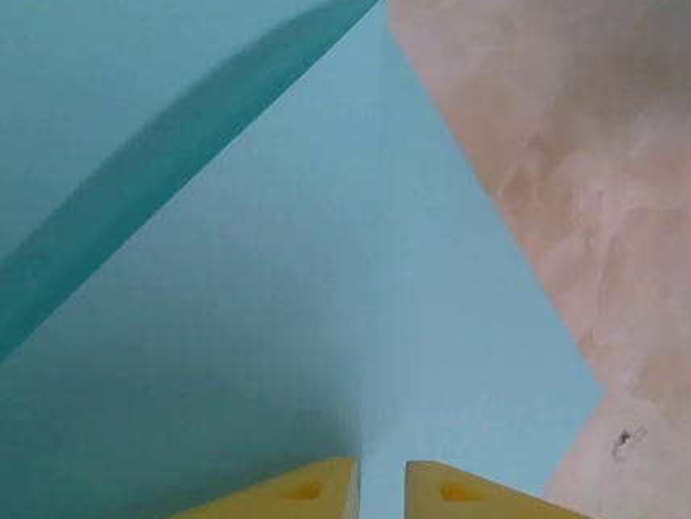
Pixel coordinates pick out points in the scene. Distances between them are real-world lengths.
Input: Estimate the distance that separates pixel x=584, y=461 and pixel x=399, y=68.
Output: 9.3 cm
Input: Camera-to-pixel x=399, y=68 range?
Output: 11.2 cm
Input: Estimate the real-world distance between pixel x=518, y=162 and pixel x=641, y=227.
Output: 4.4 cm
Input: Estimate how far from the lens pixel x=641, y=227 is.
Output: 15.0 cm
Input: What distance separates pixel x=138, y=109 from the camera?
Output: 8.9 cm
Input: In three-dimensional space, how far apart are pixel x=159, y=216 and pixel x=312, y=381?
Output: 3.5 cm
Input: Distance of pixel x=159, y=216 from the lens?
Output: 8.9 cm
